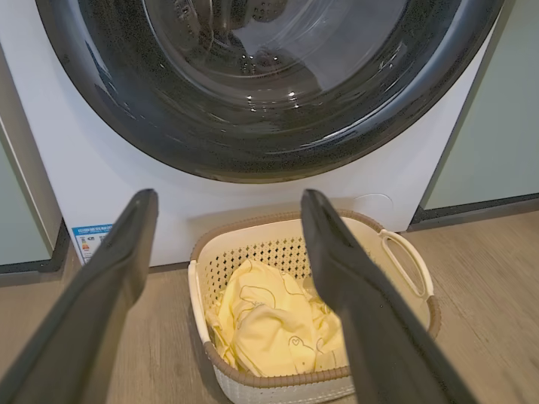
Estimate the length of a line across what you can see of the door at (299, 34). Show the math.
Physical span ≈ 46.8 cm
Endpoints: (47, 34), (488, 34)
Span in the image = 488 − 47 = 441 px
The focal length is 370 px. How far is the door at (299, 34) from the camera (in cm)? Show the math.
Depth = focal length × physical span / span in the image = 370 × 46.8 / 441 = 39.3 cm
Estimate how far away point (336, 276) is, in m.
0.073
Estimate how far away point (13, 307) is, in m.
0.625
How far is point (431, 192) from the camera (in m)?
0.646
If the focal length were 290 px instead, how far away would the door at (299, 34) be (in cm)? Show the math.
Depth = focal length × physical span / span in the image = 290 × 46.8 / 441 = 30.8 cm
